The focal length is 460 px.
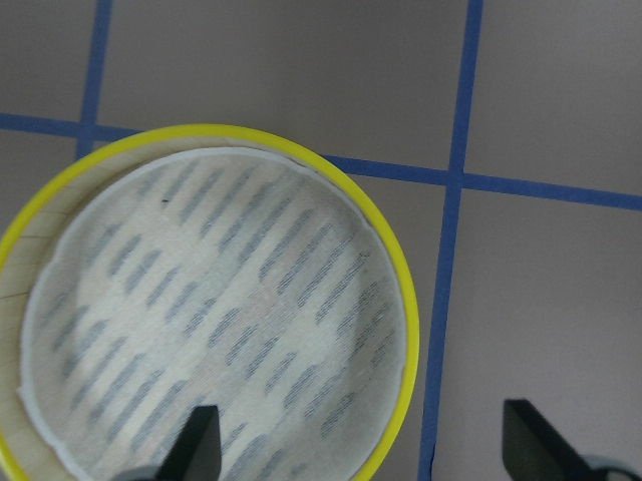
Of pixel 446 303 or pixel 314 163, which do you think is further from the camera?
pixel 446 303

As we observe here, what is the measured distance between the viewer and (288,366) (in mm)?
264

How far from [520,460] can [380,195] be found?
0.615 ft

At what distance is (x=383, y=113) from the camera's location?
296 millimetres

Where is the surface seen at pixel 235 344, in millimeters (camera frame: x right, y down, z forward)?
(-52, 61, 264)

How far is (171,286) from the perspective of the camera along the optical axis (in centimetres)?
26.3

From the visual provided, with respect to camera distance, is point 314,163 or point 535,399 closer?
point 314,163

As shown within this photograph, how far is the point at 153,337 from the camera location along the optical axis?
0.858 feet

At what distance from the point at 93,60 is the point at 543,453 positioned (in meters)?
0.313

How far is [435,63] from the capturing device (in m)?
0.298

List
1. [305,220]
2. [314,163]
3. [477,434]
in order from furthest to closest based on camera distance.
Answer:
[477,434] → [305,220] → [314,163]

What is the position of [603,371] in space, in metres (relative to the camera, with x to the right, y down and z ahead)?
(0.179, 0.087, 0.298)

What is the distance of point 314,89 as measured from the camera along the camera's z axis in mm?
295

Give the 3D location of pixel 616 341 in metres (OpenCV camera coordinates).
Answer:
(0.188, 0.067, 0.299)

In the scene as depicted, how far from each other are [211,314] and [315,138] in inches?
4.93

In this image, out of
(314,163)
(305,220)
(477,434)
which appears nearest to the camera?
(314,163)

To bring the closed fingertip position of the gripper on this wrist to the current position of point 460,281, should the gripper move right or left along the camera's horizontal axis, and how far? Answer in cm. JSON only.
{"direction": "right", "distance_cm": 7.5}

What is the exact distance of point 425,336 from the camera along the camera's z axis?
294 mm

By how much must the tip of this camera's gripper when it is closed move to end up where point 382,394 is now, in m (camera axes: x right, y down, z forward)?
(0.021, 0.029, 0.103)

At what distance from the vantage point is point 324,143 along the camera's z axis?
29.4 cm

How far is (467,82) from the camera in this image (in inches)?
11.77

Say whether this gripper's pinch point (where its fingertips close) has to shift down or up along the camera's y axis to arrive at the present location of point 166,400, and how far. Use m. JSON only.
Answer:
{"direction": "down", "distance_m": 0.032}

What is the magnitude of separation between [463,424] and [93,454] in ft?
0.722

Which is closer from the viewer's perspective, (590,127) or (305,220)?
(305,220)

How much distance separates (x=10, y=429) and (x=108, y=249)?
0.105 m

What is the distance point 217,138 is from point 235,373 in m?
0.131

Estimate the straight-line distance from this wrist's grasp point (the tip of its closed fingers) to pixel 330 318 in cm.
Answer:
10.7
